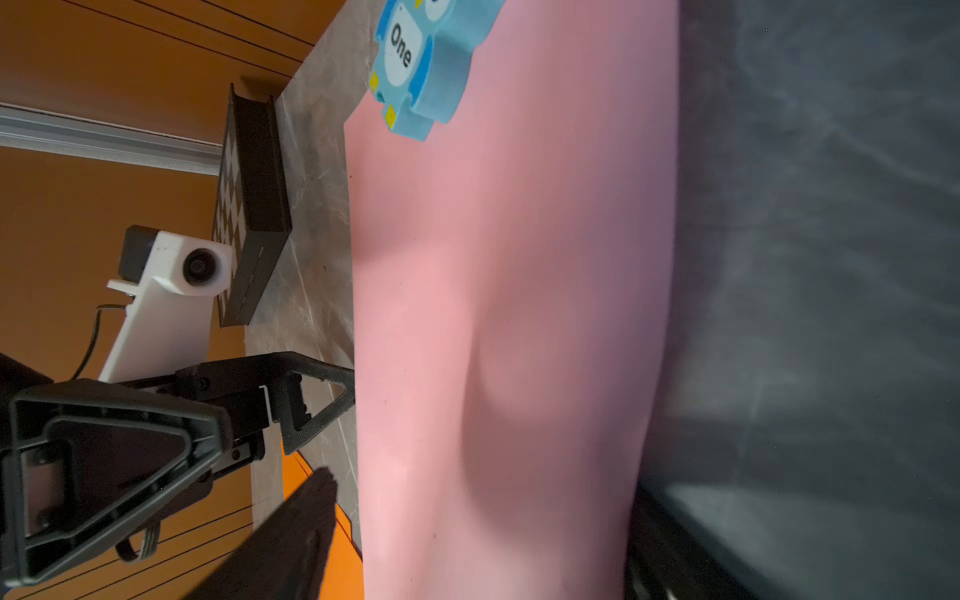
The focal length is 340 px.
Considering only the image's vertical axis, the way the blue owl block at (428, 36) lies from the pink paper at (511, 221) is up.
The correct sideways move for the gripper to avoid the pink paper at (511, 221) is to the left.
From the jaws, the blue owl block at (428, 36) is off to the left as seen in the photo.
